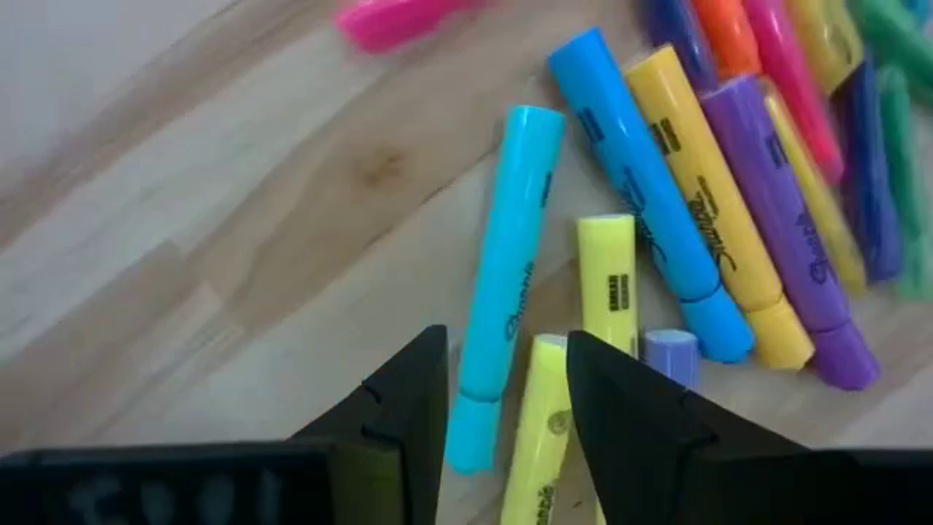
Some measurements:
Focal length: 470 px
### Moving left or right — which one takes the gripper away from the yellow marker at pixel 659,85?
left

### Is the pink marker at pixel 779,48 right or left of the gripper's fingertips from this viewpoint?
right

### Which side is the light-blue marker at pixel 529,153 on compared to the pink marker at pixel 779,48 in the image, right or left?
left

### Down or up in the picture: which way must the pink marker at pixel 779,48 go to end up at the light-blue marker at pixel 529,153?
down

